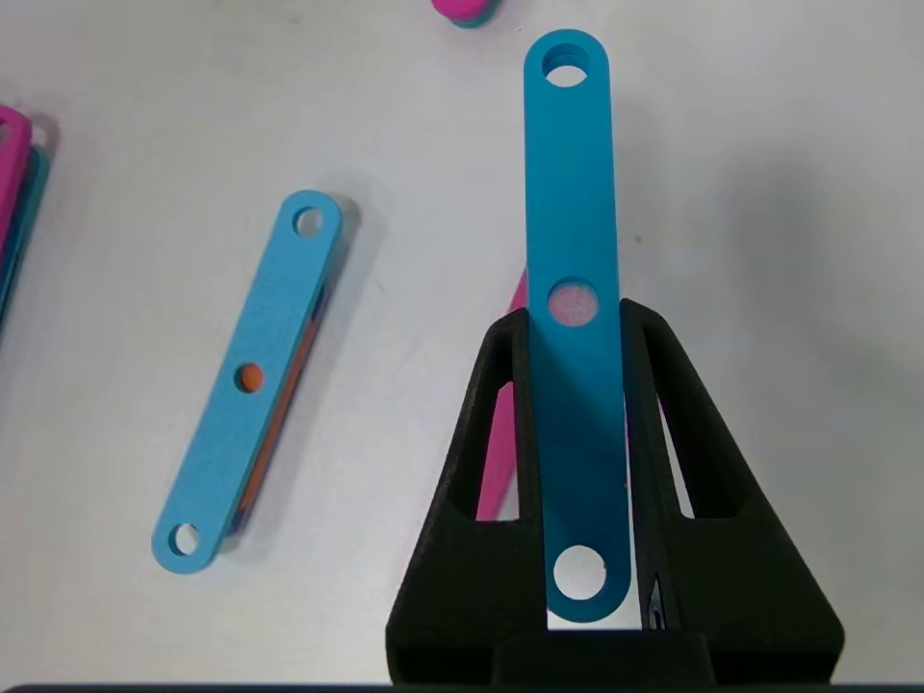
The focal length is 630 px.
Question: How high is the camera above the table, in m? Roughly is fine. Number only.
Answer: 0.19

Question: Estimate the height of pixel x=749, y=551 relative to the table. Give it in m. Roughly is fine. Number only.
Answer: 0.10

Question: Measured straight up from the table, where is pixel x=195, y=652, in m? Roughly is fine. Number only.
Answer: 0.00

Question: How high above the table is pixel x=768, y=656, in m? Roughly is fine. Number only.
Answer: 0.11

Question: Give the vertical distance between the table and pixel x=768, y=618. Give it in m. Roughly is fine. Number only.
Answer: 0.11

